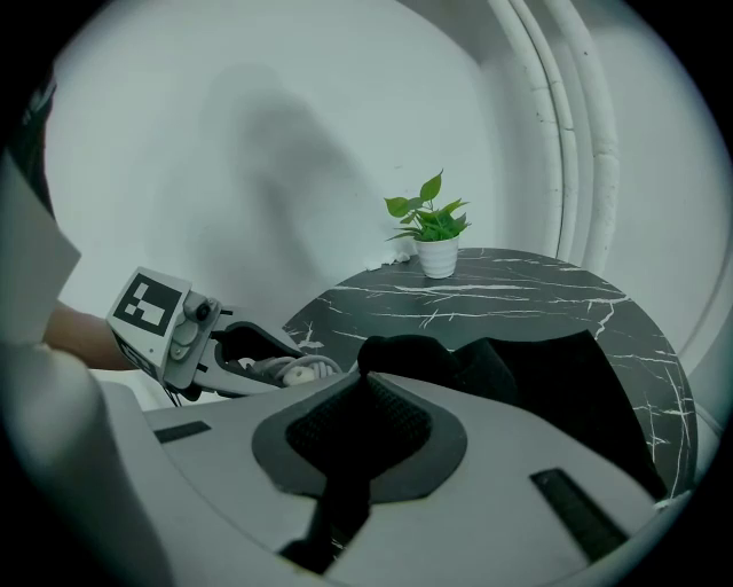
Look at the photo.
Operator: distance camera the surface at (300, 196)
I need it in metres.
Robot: 0.409
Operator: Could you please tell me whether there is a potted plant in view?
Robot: Yes, there is.
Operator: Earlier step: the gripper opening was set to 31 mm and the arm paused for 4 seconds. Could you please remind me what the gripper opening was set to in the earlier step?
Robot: The gripper opening was set to 31 mm.
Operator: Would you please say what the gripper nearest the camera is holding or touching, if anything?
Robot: A black, cloth-like item
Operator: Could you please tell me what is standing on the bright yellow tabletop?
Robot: The tabletop is actually black with white marble-like veins, and a potted plant is standing on it.
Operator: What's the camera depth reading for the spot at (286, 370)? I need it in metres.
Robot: 0.165
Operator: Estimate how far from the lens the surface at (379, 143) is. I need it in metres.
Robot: 0.417
